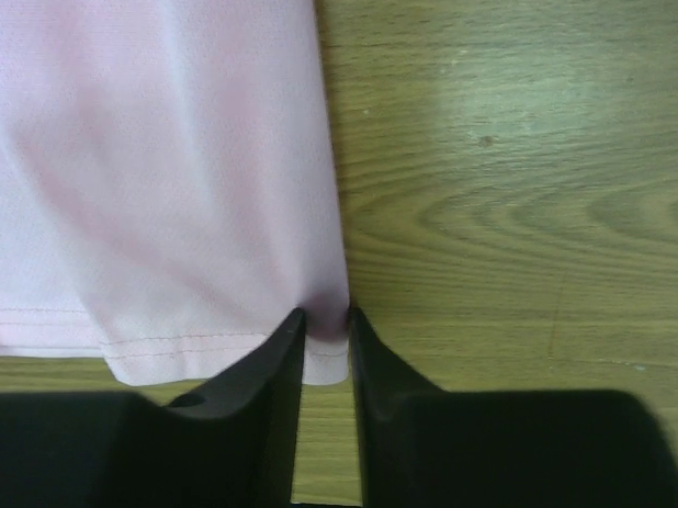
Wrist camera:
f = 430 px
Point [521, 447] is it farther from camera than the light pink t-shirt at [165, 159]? No.
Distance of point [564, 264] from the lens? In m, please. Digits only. 0.129
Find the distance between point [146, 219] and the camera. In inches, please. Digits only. 5.1
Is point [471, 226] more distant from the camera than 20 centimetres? No.
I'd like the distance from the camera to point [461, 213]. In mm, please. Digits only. 122
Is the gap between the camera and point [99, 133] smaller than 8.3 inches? Yes.
